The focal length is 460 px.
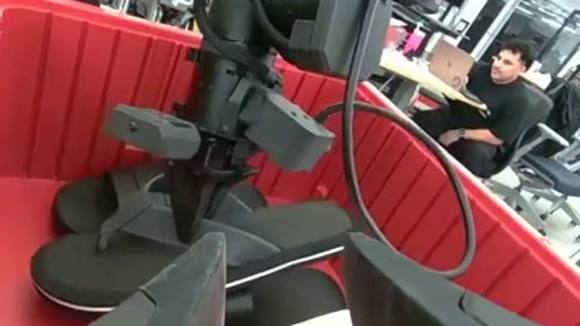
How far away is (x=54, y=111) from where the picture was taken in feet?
1.538

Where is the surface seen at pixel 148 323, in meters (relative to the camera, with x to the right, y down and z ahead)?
(-0.019, 0.022, 0.061)

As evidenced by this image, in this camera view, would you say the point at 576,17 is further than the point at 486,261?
Yes

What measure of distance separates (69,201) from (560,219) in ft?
14.732

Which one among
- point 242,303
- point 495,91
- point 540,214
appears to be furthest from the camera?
point 540,214

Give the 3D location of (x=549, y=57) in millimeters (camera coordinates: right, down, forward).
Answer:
(2911, -1190, 5589)

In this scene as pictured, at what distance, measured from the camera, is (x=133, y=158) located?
0.539 metres

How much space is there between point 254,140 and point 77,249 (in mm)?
181

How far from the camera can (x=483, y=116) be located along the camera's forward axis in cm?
320.6

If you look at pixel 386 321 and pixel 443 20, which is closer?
pixel 386 321

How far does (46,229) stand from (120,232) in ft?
0.383

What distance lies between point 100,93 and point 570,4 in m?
6.451

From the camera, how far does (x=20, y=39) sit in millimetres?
410

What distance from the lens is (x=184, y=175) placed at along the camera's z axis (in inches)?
13.34

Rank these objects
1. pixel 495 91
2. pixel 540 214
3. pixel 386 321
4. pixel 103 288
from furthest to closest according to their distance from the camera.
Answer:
1. pixel 540 214
2. pixel 495 91
3. pixel 103 288
4. pixel 386 321

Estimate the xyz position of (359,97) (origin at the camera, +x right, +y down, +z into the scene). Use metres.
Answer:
(0.084, -0.081, 0.589)

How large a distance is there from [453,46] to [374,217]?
9.902 ft

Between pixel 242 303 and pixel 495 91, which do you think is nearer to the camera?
pixel 242 303

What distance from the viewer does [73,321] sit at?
1.234 feet

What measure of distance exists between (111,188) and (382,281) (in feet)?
1.546

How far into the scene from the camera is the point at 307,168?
1.103 ft

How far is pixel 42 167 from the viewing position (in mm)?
496

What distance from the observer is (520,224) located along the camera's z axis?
412 mm
